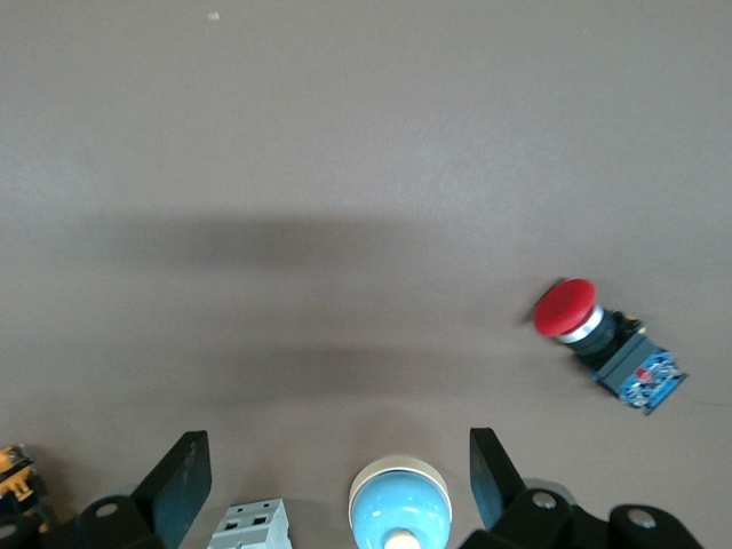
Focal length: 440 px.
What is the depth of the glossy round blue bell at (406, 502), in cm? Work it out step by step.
Actual size ≈ 6.0 cm
Edge pixels: (349, 502), (450, 502)
Apparent size = 450 - 349 = 101 px
Distance = focal length × actual size / apparent size = 440 × 6.0 / 101 = 26.1 cm
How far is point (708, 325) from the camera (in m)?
0.259
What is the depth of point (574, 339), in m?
0.234
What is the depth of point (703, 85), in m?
0.239
